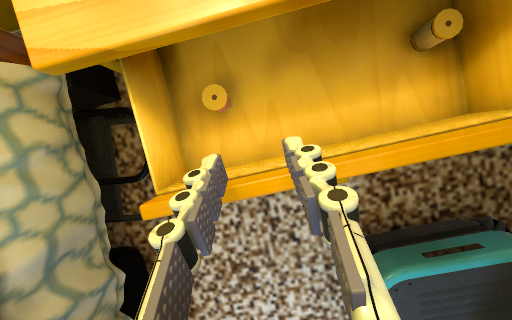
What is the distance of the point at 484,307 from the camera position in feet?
1.786

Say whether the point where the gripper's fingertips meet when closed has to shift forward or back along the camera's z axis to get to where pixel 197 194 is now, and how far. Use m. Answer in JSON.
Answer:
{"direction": "back", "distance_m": 0.031}

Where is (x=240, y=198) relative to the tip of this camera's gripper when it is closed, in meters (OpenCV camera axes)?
(-0.013, 0.027, 0.058)

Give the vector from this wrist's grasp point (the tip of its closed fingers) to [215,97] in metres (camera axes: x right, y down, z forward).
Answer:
(-0.049, -0.085, 0.135)

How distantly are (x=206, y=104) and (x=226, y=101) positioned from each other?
1.00 inches

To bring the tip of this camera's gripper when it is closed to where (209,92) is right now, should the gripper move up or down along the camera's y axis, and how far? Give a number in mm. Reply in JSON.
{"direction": "up", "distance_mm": 91}

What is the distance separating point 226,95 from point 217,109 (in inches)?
0.80

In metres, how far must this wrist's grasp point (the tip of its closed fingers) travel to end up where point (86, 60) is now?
0.164

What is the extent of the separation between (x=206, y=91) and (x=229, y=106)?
0.145 ft

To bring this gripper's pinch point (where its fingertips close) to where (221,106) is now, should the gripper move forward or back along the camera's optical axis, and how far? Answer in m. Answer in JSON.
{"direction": "forward", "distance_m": 0.136}

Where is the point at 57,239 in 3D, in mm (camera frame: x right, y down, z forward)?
(-377, 151, 439)

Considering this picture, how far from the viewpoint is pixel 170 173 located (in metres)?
0.282

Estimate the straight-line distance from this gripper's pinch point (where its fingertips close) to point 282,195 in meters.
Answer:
0.656

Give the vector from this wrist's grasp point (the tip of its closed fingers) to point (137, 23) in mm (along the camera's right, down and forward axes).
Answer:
(-87, -110, 22)

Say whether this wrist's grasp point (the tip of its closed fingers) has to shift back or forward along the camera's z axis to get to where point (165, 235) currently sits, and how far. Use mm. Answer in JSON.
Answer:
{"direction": "back", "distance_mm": 57}

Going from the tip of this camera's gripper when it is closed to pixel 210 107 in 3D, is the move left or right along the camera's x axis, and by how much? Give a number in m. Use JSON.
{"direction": "left", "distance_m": 0.055}

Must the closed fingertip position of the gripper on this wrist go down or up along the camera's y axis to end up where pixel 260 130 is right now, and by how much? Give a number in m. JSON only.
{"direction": "up", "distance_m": 0.050}

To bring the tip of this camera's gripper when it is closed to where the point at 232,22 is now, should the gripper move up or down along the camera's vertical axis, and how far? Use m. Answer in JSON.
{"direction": "up", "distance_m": 0.114}

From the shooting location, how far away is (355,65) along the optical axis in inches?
12.31

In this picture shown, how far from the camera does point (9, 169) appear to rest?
0.394 metres
